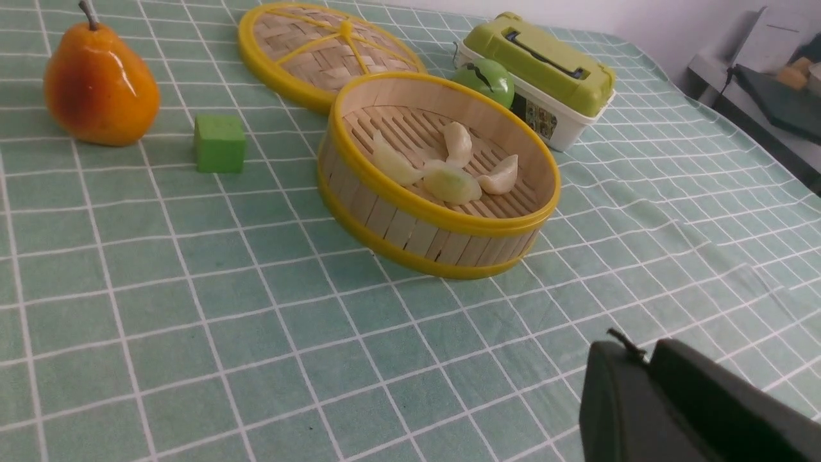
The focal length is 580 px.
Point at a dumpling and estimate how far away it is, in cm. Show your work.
Position in the image: (449, 181)
Endpoints: (424, 174), (481, 195)
Span in pixels = √((481 − 424)² + (195 − 174)²) = 61 px
Real span ≈ 5.8 cm
Depth = focal length × real span / span in pixels = 580 × 5.8 / 61 = 55.1 cm
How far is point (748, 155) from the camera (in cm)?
102.5
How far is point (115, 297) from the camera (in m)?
0.369
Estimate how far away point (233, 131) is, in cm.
47.8
